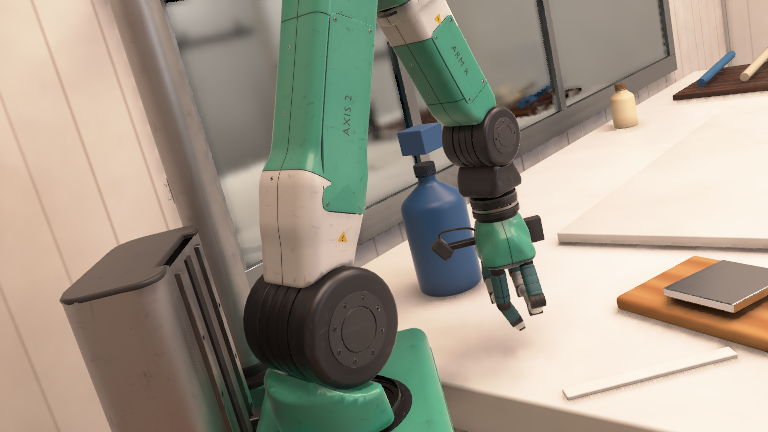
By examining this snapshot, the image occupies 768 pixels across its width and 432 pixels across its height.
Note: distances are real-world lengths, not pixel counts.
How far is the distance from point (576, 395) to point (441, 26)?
1.437 feet

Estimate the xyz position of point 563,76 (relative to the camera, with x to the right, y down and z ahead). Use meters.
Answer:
(0.592, -0.460, 2.291)

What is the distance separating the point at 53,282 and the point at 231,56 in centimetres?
53.3

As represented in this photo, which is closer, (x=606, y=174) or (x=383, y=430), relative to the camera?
(x=383, y=430)

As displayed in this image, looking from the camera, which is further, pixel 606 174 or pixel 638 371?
pixel 606 174

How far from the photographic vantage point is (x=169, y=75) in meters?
0.76

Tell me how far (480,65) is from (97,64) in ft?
3.57

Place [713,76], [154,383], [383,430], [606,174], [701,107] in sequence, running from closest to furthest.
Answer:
[154,383]
[383,430]
[606,174]
[701,107]
[713,76]

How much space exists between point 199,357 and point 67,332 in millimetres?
641

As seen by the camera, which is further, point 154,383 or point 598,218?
point 598,218

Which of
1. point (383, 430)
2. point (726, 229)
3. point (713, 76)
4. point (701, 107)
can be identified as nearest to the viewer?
point (383, 430)

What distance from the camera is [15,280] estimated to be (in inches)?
43.49

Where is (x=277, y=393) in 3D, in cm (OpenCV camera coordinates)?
(-10.2, 17.0, 66.6)

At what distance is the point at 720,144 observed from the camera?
1567 millimetres

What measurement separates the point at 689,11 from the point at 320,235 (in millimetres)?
3076

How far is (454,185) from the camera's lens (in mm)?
1853

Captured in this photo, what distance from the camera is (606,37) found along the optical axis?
2513 mm

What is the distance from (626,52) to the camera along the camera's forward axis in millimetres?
2632

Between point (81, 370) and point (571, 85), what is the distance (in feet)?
5.79

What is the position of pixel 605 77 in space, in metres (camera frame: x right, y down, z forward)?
(0.799, -0.500, 2.508)

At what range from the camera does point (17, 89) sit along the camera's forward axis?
43.53 inches

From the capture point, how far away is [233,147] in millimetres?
1364

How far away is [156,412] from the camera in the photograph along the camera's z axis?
608 mm
